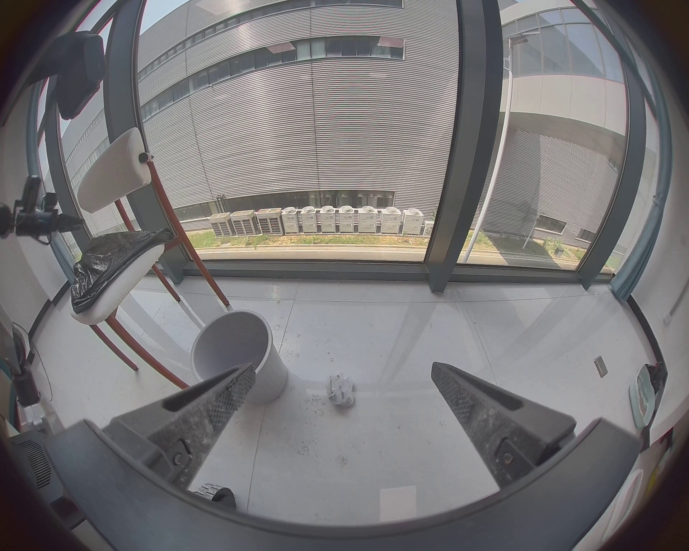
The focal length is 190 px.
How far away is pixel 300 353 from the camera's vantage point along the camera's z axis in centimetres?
42.6

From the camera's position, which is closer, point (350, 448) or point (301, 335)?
point (350, 448)

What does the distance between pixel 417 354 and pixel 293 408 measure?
306mm

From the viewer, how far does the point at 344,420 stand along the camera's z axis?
309 mm

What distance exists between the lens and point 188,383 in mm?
337

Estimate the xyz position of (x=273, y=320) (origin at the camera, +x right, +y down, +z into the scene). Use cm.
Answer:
(-19.6, 12.4, 50.3)

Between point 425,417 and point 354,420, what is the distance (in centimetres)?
14.4

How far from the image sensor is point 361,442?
27.4 cm

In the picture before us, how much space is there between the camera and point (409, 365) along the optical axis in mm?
396

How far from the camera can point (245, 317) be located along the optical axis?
318 mm

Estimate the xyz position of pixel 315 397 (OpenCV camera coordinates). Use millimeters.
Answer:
(-56, 251, 345)

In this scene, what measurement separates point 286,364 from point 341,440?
20.6cm

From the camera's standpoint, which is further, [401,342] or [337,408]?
[401,342]

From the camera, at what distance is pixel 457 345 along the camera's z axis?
42.4 centimetres

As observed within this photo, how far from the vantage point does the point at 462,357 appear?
15.61 inches

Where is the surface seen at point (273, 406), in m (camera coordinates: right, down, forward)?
(-0.143, 0.269, 0.325)

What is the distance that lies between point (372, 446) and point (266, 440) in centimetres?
20.1

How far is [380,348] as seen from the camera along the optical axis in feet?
1.422

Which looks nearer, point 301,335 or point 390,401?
point 390,401

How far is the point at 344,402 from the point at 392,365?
0.142m

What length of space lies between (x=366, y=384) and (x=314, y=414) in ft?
0.410
